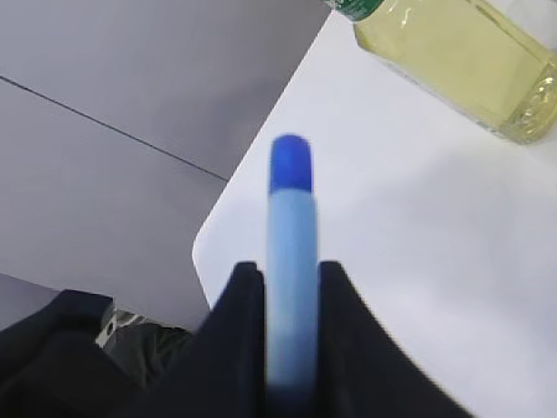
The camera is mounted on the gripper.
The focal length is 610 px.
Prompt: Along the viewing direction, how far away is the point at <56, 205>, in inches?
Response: 46.6 in

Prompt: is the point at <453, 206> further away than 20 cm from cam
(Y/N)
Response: Y

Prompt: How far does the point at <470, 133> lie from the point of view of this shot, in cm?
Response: 44.3 cm

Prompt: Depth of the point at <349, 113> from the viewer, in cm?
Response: 59.8 cm

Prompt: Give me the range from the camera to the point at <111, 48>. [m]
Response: 1.018 m

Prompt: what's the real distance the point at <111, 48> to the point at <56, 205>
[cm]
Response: 34.0 cm

